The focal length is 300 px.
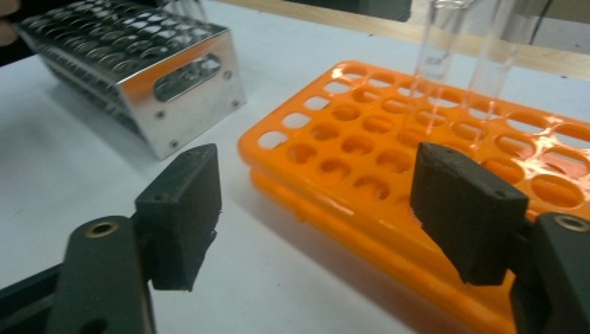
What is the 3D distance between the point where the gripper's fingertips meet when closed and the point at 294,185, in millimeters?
52

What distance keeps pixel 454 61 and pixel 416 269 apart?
0.852ft

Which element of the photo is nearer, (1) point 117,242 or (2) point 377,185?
(1) point 117,242

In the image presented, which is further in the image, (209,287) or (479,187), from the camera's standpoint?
(209,287)

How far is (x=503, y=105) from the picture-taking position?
180 millimetres

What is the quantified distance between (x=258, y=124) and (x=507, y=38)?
5.32 inches

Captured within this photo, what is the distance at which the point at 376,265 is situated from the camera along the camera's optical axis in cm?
15.8

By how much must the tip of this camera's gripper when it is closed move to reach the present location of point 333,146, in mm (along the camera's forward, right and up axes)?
(58, 13, 18)

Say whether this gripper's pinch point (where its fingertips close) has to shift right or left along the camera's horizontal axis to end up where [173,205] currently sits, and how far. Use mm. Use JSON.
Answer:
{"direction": "left", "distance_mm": 36}

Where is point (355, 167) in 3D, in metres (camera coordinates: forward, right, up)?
(0.157, 0.032, -0.001)

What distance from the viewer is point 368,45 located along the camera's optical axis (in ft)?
1.185

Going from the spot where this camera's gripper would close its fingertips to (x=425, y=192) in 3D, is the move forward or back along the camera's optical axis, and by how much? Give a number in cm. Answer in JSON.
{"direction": "back", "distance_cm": 1.8}

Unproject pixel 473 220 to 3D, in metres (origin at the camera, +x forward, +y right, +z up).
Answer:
(0.074, 0.044, -0.013)

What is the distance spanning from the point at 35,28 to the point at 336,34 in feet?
1.077

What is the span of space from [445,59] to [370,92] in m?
0.074

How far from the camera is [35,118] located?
1.047 feet

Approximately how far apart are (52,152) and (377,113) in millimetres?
288

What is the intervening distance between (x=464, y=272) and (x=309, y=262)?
108 millimetres

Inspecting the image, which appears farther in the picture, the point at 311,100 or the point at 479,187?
the point at 311,100

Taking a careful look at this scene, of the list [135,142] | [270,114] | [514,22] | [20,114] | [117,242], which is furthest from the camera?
[20,114]

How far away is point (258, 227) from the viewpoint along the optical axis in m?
0.197

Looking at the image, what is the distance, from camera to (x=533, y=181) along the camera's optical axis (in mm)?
140

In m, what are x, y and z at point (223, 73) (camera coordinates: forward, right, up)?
(0.263, -0.062, 0.082)

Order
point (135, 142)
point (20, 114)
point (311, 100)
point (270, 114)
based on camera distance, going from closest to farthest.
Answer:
point (270, 114) < point (311, 100) < point (135, 142) < point (20, 114)

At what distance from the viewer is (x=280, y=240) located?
188mm

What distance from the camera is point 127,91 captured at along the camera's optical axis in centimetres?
20.8

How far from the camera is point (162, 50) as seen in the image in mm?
232
